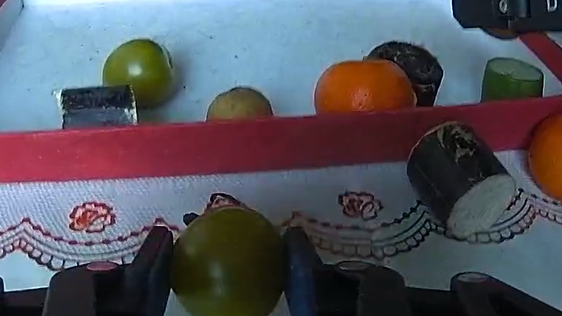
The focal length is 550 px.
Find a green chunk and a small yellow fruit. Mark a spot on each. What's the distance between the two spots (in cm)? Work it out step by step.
Green chunk: at (513, 80), depth ≈ 24.3 cm
Small yellow fruit: at (240, 104), depth ≈ 22.7 cm
Gap across the image ≈ 13.4 cm
Depth gap = 24.3 - 22.7 = 1.6 cm
Distance = sqrt(gap across the image^2 + depth gap^2) = sqrt(13.4^2 + 1.6^2) = 13.5 cm
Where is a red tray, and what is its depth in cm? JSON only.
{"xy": [115, 152], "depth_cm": 20.9}
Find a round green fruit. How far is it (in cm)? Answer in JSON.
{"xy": [227, 285], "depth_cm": 13.1}
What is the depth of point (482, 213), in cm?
19.3
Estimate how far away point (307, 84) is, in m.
0.287
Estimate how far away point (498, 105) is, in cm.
21.8
